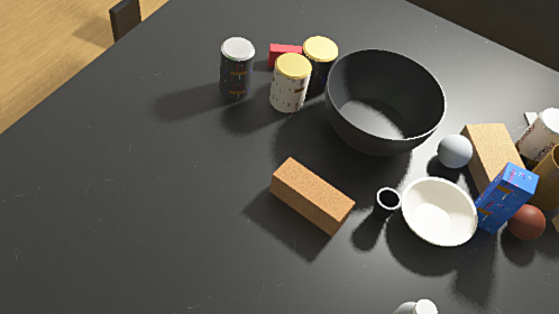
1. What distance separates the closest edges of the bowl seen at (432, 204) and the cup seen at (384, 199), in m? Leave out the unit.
0.008
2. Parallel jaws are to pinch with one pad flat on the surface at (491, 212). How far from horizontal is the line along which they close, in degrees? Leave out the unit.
0
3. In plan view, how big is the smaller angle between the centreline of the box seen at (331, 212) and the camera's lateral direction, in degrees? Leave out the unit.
38
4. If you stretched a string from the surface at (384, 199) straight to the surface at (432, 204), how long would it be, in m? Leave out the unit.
0.110
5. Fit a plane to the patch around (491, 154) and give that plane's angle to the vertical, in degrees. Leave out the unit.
90
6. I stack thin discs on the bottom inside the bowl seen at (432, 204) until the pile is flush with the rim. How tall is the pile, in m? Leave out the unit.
0.038
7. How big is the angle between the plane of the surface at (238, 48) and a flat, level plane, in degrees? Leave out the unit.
0
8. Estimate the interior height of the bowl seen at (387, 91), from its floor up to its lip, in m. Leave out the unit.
0.106
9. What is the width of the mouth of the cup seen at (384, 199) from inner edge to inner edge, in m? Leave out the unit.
0.039
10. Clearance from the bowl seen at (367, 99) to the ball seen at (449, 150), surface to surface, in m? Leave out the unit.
0.032
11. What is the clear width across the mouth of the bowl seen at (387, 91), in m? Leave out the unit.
0.235
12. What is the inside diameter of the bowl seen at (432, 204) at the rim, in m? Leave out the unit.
0.135
